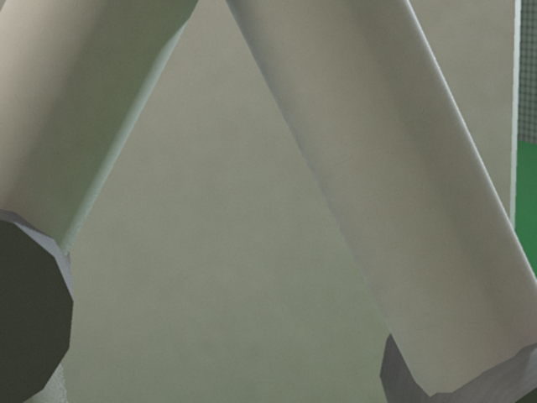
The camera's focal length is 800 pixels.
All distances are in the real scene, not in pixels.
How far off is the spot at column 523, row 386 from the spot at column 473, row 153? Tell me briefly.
About 8.1 cm.

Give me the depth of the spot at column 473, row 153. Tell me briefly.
Somewhere near 28.1 cm.

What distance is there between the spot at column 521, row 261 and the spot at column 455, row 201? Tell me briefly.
Best guess: 3.8 cm.

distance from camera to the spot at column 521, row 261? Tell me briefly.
28.7 cm from the camera.

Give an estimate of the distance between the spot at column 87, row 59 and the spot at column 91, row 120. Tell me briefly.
Best guess: 2.0 cm.

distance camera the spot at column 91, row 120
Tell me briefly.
Roughly 26.5 cm.

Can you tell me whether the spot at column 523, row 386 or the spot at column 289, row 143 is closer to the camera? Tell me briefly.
It's the spot at column 523, row 386.

